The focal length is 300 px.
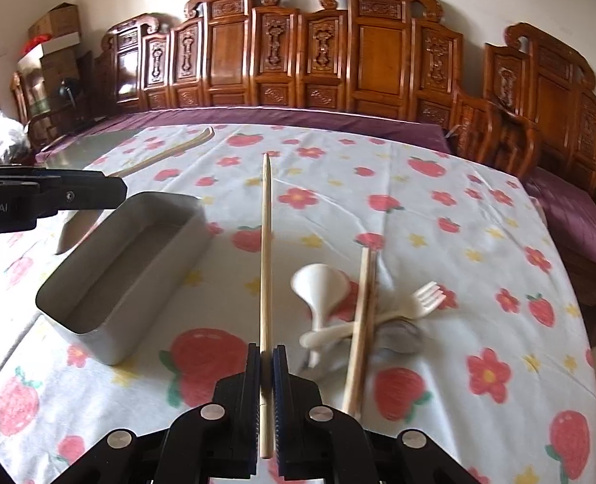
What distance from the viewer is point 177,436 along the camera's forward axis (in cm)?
5.9

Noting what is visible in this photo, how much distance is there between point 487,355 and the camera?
0.765 feet

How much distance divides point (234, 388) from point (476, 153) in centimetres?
86.9

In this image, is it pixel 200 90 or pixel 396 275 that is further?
pixel 200 90

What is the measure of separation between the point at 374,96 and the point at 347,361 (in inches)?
46.22

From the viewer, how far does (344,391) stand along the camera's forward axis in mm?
212

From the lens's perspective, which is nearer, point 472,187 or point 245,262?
point 245,262

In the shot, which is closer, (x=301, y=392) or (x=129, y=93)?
(x=301, y=392)

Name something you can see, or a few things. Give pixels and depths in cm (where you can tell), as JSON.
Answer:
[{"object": "curved wooden stick", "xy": [171, 151]}, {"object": "single wooden chopstick", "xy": [266, 255]}, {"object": "white fork", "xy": [423, 301], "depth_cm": 27.5}, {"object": "white soup spoon", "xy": [319, 289], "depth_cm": 26.2}]

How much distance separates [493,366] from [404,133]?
930 millimetres

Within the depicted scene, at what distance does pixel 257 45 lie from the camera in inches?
45.51

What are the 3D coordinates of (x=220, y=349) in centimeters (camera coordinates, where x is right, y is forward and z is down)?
(-6.7, 24.1, 9.3)

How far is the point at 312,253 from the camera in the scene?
33.7 cm

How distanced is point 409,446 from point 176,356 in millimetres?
227

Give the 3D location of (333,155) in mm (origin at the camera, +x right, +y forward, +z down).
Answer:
(69, 545, -163)

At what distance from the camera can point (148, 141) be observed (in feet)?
2.210

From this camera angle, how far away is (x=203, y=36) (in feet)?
3.910

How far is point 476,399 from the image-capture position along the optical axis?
0.200 m
